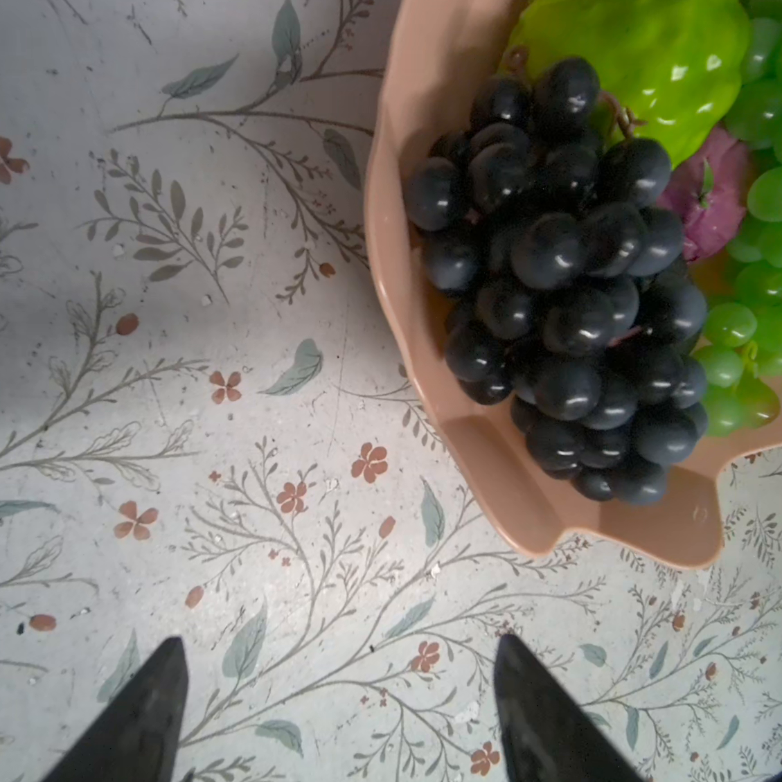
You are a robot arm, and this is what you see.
TCP centering move for the bumpy lime-green fruit: 9.7 cm right / 11.4 cm up.
the bumpy lime-green fruit forward offset from fingertips along the gripper's axis: 10.3 cm.
gripper move toward the peach-pink fruit bowl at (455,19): 4.1 cm right / 12.2 cm up / 12.6 cm forward.
